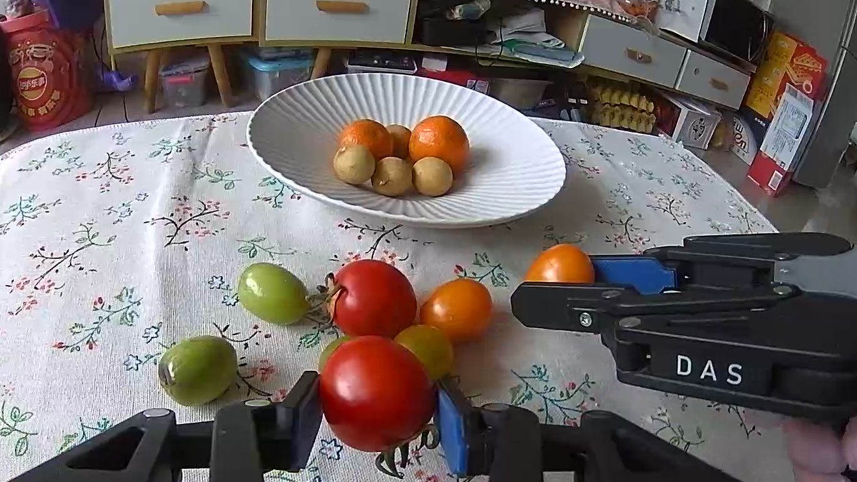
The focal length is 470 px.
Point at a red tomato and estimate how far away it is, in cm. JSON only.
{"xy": [378, 397], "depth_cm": 12.6}
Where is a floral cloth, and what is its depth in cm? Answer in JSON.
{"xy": [107, 246], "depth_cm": 23.7}
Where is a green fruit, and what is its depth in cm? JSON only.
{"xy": [197, 369], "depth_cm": 16.6}
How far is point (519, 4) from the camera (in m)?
1.09
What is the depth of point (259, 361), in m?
0.20
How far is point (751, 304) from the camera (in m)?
0.10
